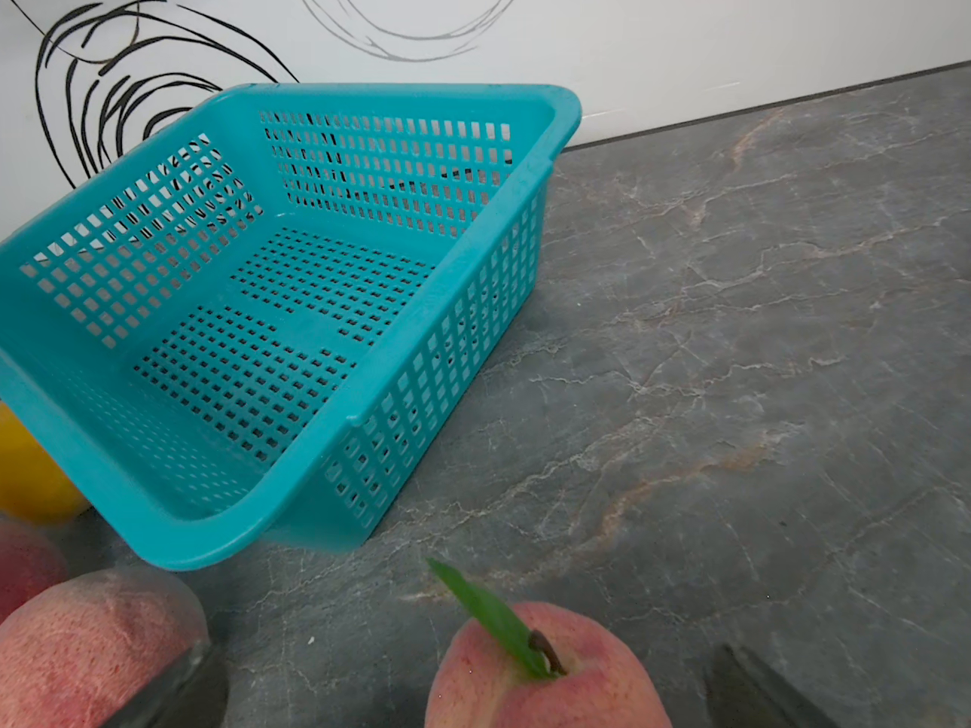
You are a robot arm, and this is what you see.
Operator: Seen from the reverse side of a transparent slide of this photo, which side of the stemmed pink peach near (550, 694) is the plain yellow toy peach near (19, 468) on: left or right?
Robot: Right.
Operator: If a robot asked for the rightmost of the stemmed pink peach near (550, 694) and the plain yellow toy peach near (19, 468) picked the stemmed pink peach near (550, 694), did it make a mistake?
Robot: No.
